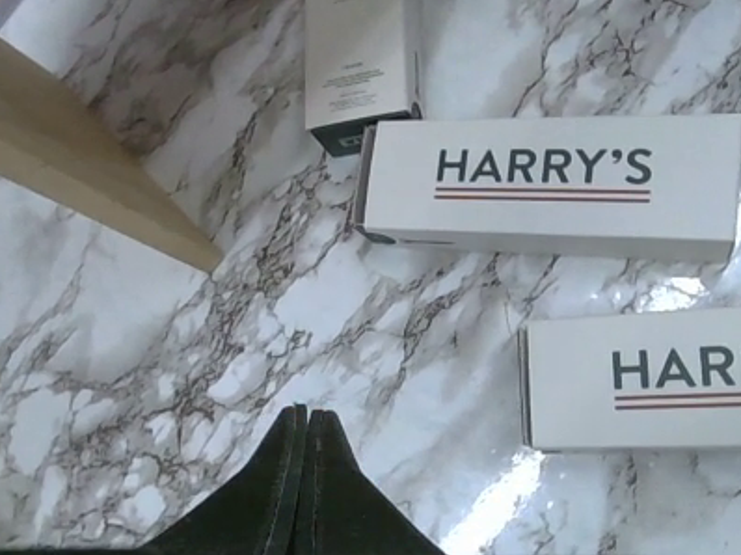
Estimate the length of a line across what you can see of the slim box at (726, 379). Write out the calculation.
Actual size ≈ 5.4 cm
Endpoints: (725, 310), (728, 446)
Size in the image = √((728 − 725)² + (446 − 310)²) = 136 px
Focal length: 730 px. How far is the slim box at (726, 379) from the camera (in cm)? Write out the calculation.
Distance = focal length × actual size / size in the image = 730 × 5.4 / 136 = 29.0 cm
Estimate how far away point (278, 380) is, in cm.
40.1
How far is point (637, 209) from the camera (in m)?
0.314
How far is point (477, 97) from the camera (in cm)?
38.7
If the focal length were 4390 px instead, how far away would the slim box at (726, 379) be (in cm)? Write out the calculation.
Distance = focal length × actual size / size in the image = 4390 × 5.4 / 136 = 174.3 cm
